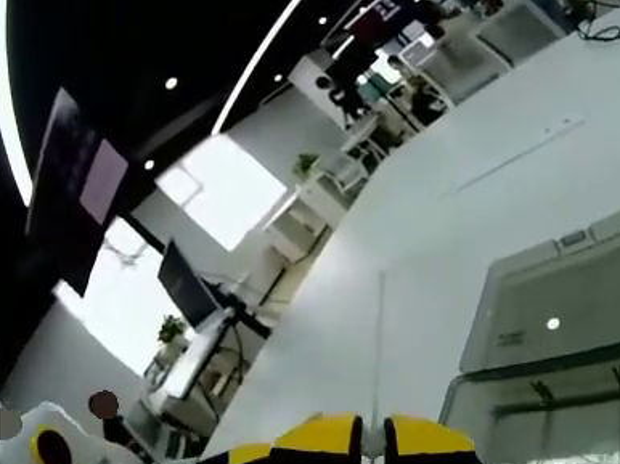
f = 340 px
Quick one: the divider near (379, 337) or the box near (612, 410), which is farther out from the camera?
divider

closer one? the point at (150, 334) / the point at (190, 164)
point at (150, 334)

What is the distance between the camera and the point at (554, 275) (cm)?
19.7

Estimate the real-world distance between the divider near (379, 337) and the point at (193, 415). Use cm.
260.4

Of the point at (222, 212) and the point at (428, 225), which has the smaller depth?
point at (428, 225)

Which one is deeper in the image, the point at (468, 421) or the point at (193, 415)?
point at (193, 415)

